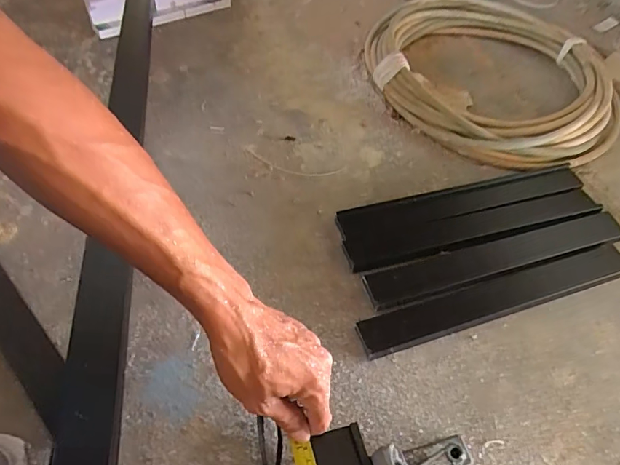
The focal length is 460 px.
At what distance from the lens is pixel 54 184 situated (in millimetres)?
274

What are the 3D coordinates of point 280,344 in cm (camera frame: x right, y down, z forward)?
(-2.3, 8.6, 35.3)

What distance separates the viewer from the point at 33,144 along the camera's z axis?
0.852 feet

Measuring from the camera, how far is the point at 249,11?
937 mm

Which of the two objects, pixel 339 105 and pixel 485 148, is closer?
pixel 485 148

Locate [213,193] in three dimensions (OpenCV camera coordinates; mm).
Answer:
(-138, -55, 665)

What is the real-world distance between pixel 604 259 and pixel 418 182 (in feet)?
0.88

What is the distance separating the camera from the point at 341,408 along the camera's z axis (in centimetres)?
49.7

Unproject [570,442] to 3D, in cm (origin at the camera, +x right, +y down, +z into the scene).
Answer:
(27.6, 22.3, 48.2)

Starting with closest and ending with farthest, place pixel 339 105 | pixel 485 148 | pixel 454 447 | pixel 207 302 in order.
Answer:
pixel 207 302, pixel 454 447, pixel 485 148, pixel 339 105

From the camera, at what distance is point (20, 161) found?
266mm

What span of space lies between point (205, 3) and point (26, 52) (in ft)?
2.42

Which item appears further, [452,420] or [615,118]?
[615,118]

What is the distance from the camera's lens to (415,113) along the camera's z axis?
0.75 metres

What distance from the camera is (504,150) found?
0.71 m

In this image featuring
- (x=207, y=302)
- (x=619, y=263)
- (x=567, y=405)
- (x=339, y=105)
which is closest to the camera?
(x=207, y=302)

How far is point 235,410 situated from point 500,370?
0.30 m

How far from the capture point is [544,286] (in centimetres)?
58.8

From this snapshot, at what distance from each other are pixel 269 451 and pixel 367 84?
60.7cm

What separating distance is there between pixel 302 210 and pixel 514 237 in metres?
0.29

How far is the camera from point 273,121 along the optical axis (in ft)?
2.52

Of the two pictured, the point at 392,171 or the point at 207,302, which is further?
the point at 392,171

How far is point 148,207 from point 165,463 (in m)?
0.29
